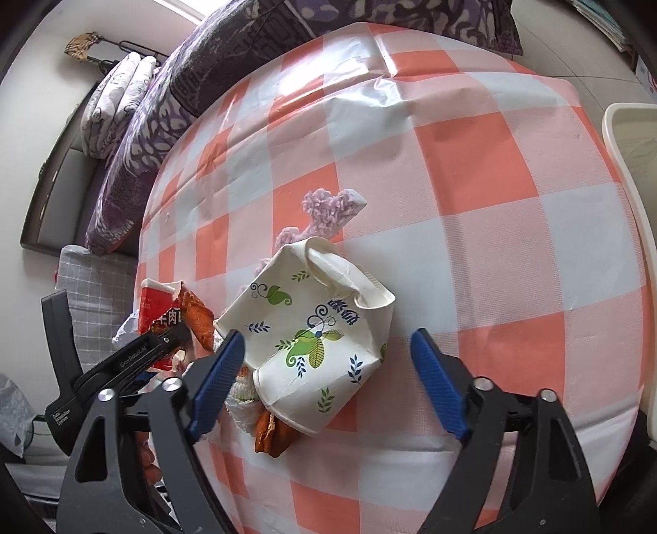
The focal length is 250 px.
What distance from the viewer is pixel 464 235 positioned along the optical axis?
4.28 inches

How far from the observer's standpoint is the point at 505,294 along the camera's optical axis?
0.095 meters

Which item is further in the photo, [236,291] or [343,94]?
[236,291]

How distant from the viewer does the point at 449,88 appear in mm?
115

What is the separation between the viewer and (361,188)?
5.64 inches

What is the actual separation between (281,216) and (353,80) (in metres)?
0.123

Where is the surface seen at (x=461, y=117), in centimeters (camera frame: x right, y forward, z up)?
(7.6, 11.1, 8.6)

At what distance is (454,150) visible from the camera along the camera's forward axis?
0.113 meters

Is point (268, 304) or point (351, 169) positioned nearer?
point (268, 304)

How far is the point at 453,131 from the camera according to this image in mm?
113

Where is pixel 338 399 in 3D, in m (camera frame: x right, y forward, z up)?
(0.004, 0.101, -0.058)

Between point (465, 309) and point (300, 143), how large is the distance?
156 millimetres

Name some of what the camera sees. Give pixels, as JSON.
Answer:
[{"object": "pale plastic bin", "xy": [632, 164]}]

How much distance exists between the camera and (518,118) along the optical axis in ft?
0.308

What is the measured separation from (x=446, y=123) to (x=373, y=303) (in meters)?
0.109

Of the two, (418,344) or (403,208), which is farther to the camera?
(403,208)

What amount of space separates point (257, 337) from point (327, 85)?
0.196m

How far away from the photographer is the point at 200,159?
0.254 meters
